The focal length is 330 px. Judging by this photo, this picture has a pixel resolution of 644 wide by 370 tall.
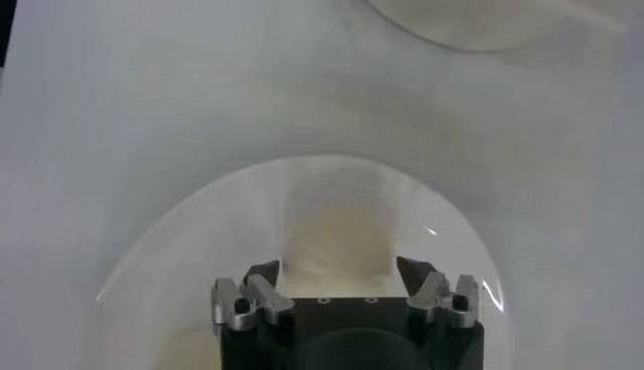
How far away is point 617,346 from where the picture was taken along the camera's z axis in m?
0.325

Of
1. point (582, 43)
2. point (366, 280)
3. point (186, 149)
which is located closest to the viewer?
point (186, 149)

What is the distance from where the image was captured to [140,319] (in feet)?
0.709

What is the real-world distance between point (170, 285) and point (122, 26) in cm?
17.9

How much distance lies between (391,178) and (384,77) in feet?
0.285

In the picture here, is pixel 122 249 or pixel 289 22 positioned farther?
pixel 289 22

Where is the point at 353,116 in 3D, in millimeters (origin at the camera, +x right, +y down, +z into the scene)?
(23, -59, 261)

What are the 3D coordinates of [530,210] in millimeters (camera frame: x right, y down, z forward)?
(188, 18, 299)

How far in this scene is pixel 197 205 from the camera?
0.211m

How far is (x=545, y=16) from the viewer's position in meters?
0.300

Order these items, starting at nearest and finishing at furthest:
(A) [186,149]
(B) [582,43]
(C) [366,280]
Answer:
(A) [186,149] → (C) [366,280] → (B) [582,43]

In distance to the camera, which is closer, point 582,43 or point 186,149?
point 186,149

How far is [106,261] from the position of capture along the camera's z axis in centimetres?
22.2

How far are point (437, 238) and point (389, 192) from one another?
0.055 metres

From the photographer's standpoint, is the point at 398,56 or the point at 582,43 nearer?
the point at 398,56

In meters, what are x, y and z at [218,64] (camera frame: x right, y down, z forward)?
(-0.076, -0.091, 0.239)

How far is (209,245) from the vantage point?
0.739 feet

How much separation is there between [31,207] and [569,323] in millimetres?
448

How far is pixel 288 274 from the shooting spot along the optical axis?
24.4 cm

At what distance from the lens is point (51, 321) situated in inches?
8.47

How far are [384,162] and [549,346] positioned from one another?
237 mm

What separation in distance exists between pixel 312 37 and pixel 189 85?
3.88 inches

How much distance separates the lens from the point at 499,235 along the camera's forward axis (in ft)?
0.958
